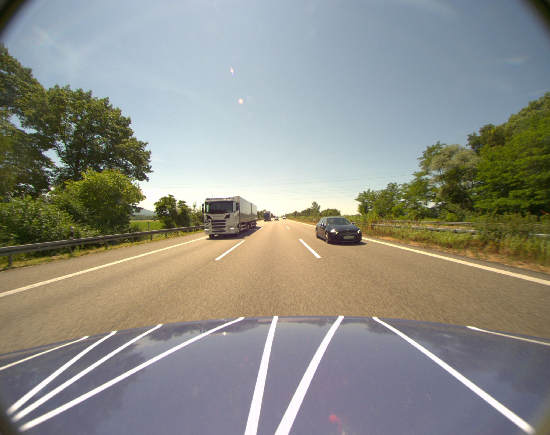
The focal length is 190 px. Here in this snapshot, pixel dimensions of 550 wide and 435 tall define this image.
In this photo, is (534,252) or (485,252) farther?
(485,252)

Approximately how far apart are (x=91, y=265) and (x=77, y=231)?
6200mm

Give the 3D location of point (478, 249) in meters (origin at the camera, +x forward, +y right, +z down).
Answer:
(7.21, 7.55, 1.11)

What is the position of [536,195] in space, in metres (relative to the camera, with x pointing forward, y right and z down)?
(24.13, 32.52, -2.99)

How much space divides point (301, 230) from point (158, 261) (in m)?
14.6

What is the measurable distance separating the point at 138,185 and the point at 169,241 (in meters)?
6.28

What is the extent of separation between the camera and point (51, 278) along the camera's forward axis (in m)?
6.00

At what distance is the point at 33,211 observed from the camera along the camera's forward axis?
980 cm

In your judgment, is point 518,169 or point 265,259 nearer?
point 265,259

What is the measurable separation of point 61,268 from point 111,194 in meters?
10.2

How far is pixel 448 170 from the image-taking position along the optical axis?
3721 centimetres

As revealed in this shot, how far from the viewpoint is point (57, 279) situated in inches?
228

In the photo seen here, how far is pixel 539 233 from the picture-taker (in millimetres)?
6250

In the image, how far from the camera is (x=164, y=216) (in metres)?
22.2

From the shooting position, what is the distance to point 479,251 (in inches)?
258

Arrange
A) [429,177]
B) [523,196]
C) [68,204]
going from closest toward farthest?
[68,204], [523,196], [429,177]

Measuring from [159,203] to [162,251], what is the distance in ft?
50.2

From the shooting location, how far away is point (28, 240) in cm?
957

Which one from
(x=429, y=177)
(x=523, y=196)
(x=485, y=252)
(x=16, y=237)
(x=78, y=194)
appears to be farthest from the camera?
(x=429, y=177)

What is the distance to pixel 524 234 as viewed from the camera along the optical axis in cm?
620

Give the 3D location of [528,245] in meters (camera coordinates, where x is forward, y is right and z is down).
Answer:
(5.85, 7.64, 0.79)

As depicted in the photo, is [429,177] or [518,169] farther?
[429,177]

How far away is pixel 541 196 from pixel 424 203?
24.0 meters
